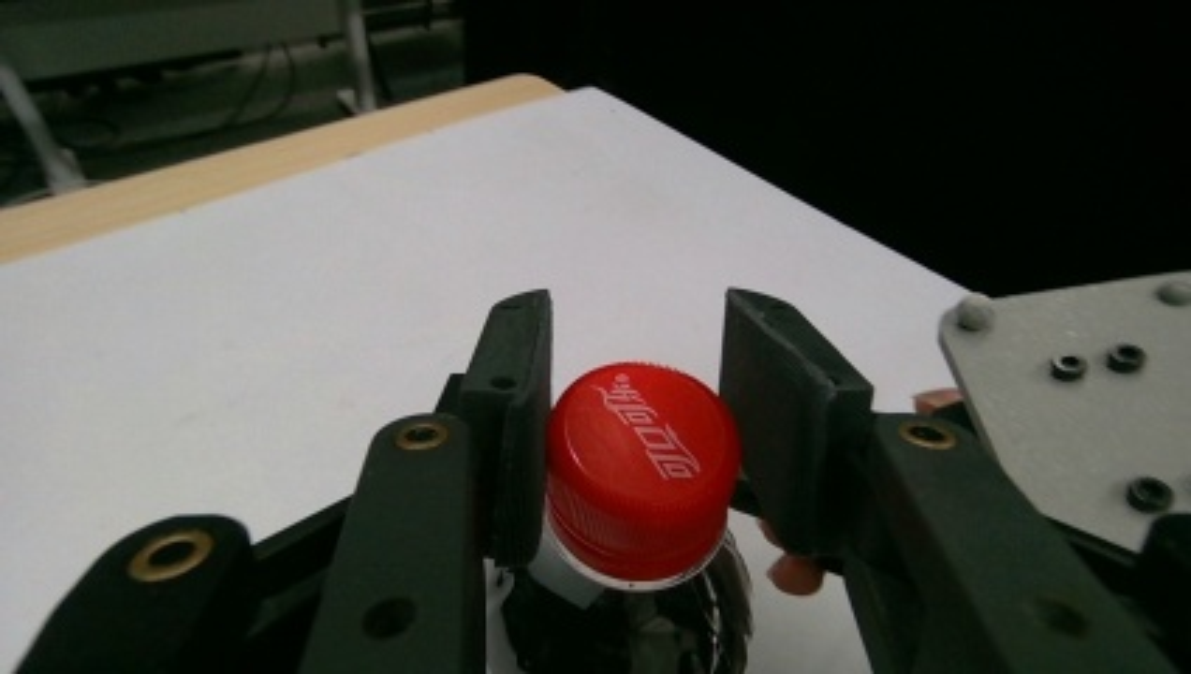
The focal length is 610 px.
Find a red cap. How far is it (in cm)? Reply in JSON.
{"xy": [641, 461], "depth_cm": 9.1}
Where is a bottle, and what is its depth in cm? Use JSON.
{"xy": [664, 557], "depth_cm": 8.9}
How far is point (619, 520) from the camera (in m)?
0.086
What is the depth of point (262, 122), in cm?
161.2
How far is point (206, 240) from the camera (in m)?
0.399
